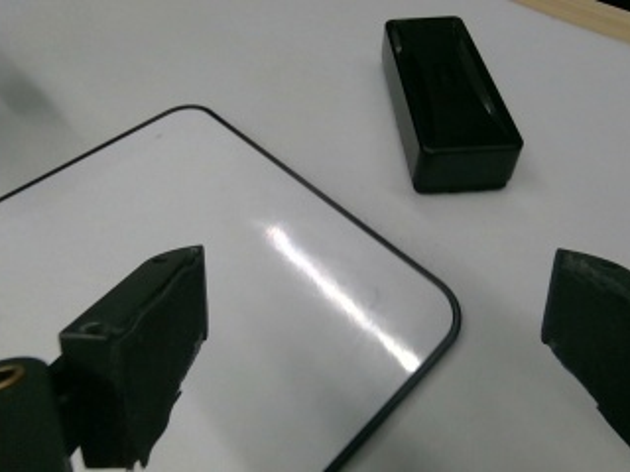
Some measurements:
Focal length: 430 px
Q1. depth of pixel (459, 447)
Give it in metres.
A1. 0.145 metres

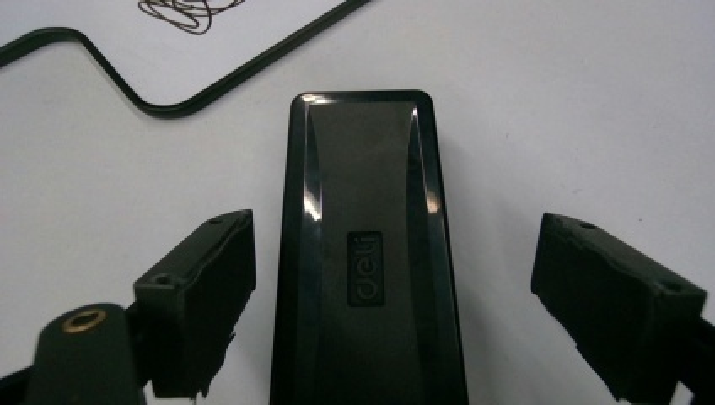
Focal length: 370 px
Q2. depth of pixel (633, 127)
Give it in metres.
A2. 0.154 metres

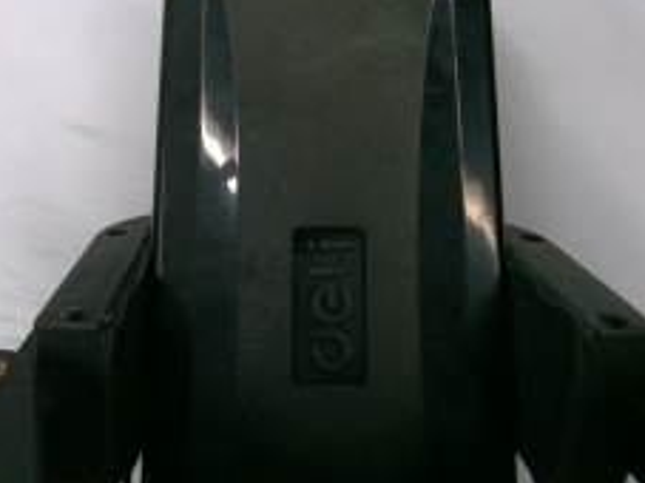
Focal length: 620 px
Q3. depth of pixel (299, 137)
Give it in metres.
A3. 0.077 metres

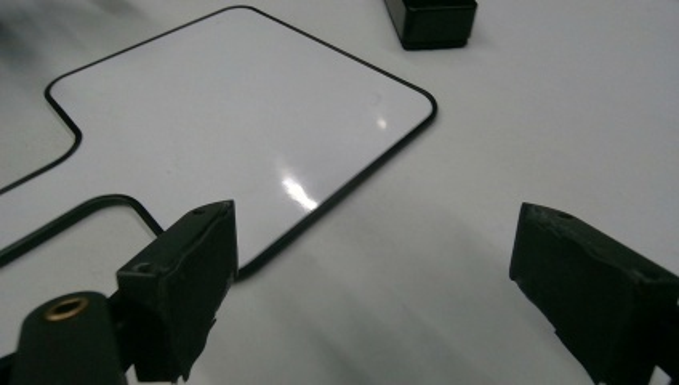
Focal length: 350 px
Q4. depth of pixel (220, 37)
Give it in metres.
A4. 0.259 metres

